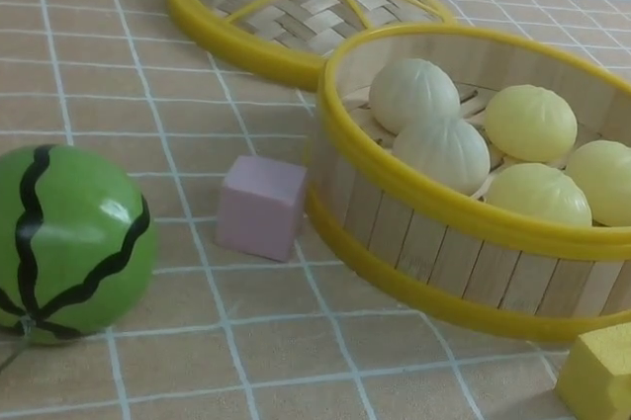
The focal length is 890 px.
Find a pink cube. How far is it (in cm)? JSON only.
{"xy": [264, 184], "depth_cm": 42.3}
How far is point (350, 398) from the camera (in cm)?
37.5
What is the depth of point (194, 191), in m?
0.465
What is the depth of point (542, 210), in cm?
42.2
